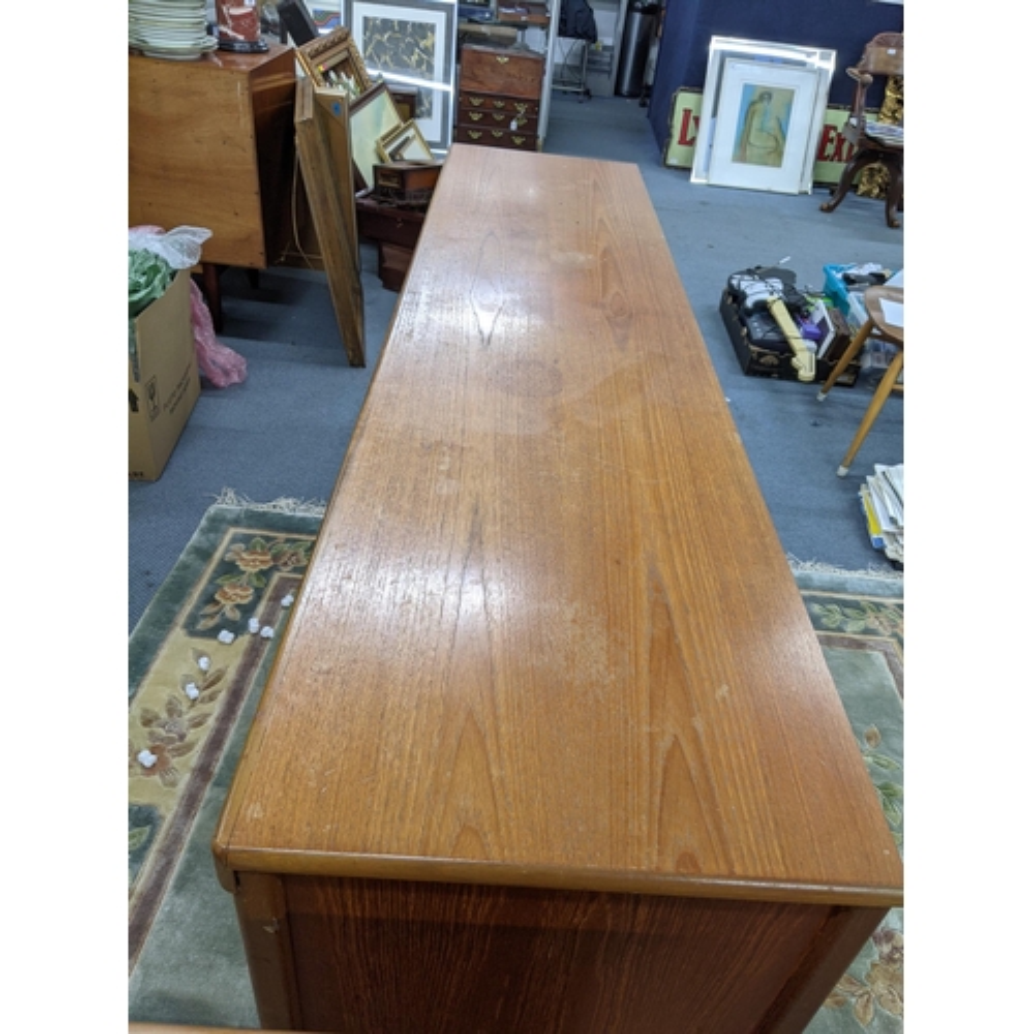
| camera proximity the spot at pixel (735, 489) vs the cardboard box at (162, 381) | the spot at pixel (735, 489) |
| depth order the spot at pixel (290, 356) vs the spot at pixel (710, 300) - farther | the spot at pixel (710, 300) |
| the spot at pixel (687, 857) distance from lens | 1.08 m |
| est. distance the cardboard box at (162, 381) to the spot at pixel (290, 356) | 0.47 m |
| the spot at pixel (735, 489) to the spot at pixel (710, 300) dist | 1.79 m |
